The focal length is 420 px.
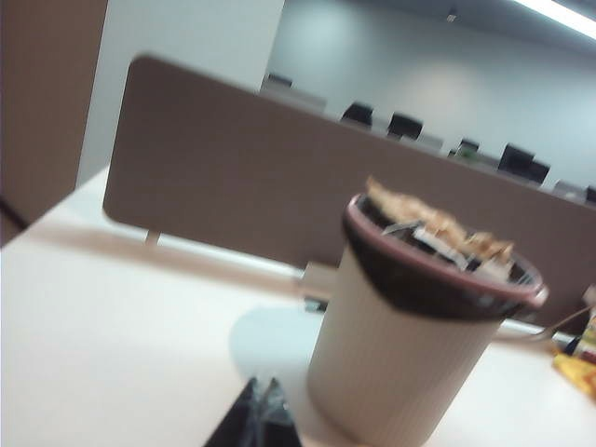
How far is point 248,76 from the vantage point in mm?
2399

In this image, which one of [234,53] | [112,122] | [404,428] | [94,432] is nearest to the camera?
[94,432]

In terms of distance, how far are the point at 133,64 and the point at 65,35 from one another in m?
1.389

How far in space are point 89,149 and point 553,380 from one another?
1.854 m

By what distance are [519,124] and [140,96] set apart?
16.805 feet

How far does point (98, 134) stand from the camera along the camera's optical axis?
6.033 feet

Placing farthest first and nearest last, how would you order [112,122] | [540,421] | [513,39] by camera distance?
[513,39] → [112,122] → [540,421]

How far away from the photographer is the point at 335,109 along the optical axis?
5332 millimetres

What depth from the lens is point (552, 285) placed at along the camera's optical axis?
1034 millimetres

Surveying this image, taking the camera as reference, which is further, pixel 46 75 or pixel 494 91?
pixel 494 91

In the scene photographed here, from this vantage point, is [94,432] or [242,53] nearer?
[94,432]

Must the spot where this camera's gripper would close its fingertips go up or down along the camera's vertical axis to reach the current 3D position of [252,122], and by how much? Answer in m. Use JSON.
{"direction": "up", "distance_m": 0.230}

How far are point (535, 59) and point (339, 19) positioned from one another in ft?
7.431

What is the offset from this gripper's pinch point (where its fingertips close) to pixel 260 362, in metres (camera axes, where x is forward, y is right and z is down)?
(0.527, -0.058, 0.165)

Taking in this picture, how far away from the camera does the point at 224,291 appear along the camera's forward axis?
778 mm

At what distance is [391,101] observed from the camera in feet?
17.144

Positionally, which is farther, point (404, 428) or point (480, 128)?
point (480, 128)

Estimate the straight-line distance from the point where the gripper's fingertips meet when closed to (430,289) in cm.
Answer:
36.7

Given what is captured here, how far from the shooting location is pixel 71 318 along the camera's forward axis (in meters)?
0.577

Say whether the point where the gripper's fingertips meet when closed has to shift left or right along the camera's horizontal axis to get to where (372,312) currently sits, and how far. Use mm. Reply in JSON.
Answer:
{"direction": "right", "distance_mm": 87}

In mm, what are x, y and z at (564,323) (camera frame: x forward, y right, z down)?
(1084, 660, 253)

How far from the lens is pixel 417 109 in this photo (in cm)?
520.0

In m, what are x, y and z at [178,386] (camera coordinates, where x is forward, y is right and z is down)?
(0.528, -0.159, 0.201)

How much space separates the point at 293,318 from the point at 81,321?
1.124 ft

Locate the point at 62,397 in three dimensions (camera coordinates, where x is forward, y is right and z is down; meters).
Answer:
(0.459, -0.263, 0.187)

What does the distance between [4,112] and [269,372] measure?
223.7cm

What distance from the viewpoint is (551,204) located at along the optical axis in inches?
37.30
